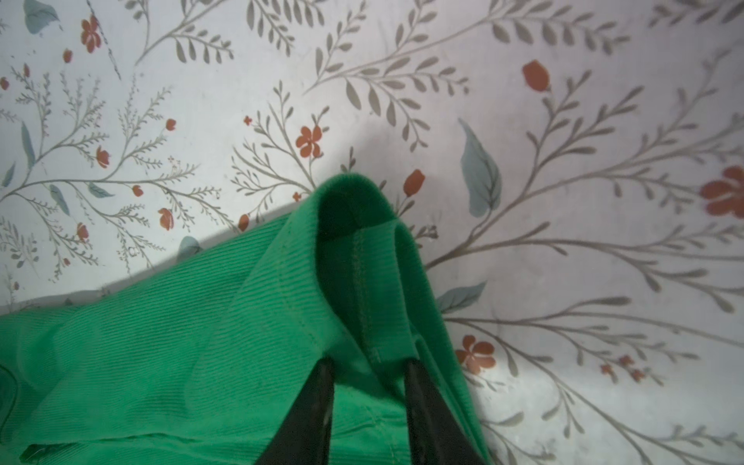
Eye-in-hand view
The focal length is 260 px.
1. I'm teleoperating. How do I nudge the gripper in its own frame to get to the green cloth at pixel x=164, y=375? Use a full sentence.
The TCP reaches the green cloth at pixel x=164, y=375 after a tool-frame translation of 11.4 cm left, 4.8 cm down and 3.4 cm forward.
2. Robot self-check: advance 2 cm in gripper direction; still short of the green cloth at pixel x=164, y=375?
yes
